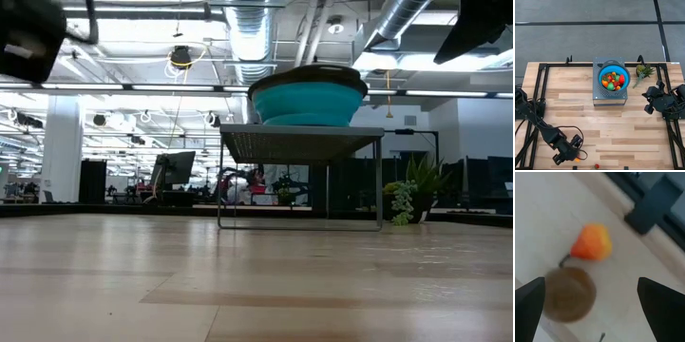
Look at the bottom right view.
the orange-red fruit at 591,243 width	29 millimetres.
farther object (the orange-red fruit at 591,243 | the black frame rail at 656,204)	The black frame rail.
